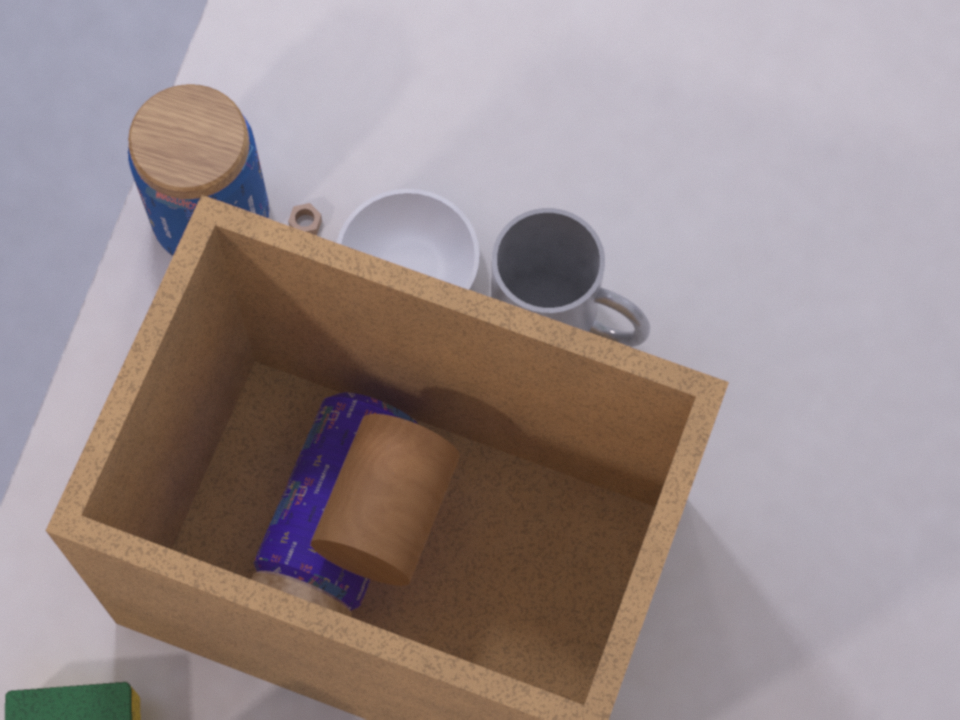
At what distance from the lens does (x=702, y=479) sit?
4.159 ft

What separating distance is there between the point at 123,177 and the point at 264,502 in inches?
41.20

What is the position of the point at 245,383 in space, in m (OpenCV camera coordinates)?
(-0.149, 0.015, 1.284)

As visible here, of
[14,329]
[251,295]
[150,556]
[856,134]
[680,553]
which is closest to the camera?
[150,556]

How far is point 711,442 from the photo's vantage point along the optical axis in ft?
4.186

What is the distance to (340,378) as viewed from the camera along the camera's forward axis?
1.255 m

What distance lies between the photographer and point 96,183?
7.305ft

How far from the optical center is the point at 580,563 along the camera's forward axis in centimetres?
124.6

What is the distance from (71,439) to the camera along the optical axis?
1.274 m

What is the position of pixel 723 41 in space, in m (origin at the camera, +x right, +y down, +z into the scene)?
(0.165, -0.216, 1.372)

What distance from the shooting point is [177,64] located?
227.7cm

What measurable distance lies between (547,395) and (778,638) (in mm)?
228

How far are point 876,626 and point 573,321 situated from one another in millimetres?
264

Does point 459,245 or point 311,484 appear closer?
point 311,484

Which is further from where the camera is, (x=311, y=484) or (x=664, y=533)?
(x=311, y=484)

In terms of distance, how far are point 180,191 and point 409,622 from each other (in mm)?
295

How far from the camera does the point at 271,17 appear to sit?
4.516 feet
